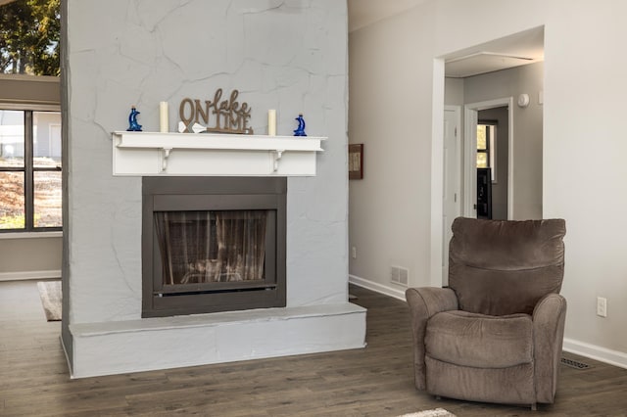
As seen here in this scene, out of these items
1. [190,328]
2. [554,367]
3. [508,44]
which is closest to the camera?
[554,367]

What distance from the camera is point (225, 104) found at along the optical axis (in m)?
4.49

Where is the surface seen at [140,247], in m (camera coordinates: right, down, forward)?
(-1.11, 0.25, 4.30)

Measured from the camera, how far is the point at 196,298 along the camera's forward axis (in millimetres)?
4465

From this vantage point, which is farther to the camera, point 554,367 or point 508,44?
point 508,44

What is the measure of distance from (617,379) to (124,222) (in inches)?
124

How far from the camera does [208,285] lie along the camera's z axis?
4.53m

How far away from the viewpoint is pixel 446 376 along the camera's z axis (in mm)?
3502

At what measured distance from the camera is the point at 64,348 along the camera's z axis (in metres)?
4.58

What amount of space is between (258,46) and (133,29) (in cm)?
84

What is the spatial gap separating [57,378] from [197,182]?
147cm

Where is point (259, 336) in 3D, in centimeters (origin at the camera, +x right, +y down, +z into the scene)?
(-36, 84, 439)

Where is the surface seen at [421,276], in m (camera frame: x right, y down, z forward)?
(1.01, 0.64, 6.29)

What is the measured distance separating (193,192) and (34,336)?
1785mm

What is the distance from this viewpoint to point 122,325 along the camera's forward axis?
4152 millimetres

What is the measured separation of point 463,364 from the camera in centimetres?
345

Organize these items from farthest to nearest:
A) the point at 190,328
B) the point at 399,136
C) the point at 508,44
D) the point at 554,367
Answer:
the point at 399,136
the point at 508,44
the point at 190,328
the point at 554,367

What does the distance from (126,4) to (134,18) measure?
9cm

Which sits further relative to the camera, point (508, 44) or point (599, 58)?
point (508, 44)

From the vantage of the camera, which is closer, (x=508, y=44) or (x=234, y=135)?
(x=234, y=135)

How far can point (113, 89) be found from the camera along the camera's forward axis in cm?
419

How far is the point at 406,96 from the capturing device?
6.48 meters

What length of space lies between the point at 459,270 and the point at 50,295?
175 inches
